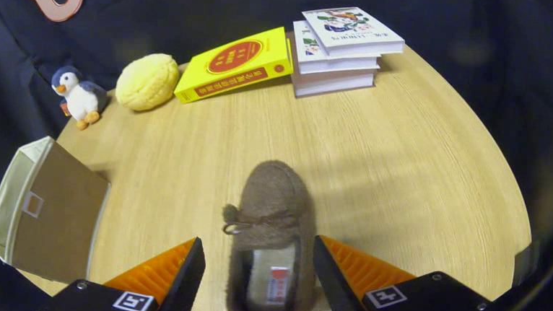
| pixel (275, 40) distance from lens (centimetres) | 46 |
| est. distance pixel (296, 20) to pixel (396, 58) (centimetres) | 32 |
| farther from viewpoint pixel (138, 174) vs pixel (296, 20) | pixel (296, 20) |
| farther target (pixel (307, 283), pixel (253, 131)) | pixel (253, 131) |
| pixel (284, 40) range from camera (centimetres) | 45 |
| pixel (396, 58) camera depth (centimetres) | 45 |
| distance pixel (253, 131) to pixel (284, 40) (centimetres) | 25 |
